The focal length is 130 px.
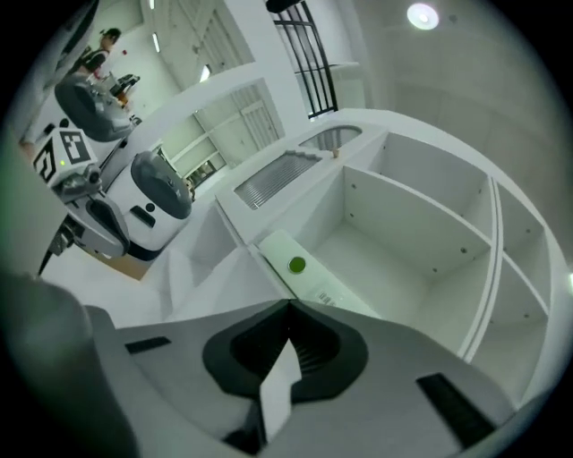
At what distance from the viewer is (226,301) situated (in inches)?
12.75

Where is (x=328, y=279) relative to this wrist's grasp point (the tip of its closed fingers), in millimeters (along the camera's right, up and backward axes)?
(60, -14, -67)

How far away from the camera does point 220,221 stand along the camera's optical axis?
0.481 meters

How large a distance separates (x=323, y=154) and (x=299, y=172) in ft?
0.312

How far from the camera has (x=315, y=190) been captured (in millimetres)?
308

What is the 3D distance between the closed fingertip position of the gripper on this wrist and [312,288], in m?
0.080

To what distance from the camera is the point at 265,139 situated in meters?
2.141

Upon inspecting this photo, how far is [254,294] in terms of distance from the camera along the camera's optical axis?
1.286ft

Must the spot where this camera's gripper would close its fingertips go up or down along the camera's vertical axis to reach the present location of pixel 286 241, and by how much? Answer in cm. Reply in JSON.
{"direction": "up", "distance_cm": 3.4}

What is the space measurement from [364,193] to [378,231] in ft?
0.447

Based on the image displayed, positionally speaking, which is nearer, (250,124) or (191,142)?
(250,124)

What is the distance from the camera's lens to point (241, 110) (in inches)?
76.93

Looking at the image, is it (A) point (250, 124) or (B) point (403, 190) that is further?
(A) point (250, 124)

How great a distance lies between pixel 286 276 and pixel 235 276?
0.532 ft

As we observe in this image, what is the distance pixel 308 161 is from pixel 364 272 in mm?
379

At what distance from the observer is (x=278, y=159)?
1.460 ft

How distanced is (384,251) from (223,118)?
400.8 cm

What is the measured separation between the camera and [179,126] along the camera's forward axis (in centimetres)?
312.5

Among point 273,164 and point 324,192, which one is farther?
point 273,164

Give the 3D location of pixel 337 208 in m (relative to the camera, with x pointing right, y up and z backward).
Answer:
(0.154, 0.069, -0.419)

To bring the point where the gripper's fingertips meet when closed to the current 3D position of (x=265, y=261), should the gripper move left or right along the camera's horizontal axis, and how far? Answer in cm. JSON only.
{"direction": "left", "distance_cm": 3.7}

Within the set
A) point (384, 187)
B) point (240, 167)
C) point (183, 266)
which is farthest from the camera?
point (240, 167)

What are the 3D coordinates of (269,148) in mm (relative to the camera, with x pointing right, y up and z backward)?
(-230, 926, -1396)

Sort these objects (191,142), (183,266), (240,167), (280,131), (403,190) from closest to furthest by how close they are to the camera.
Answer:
1. (403,190)
2. (183,266)
3. (240,167)
4. (280,131)
5. (191,142)

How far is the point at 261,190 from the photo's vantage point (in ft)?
1.178

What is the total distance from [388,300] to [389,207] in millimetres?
257

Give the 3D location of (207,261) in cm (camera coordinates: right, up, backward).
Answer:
(-36.0, -13.9, -53.4)
